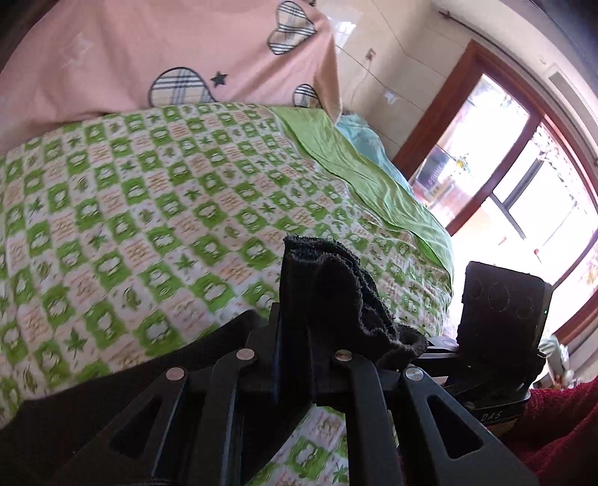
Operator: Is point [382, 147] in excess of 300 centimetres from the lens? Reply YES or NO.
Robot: NO
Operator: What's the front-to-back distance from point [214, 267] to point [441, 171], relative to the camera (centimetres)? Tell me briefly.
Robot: 149 centimetres behind.
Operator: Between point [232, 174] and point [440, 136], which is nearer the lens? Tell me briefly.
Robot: Point [232, 174] sits closer.
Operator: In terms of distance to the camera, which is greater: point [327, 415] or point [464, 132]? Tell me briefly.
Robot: I think point [464, 132].
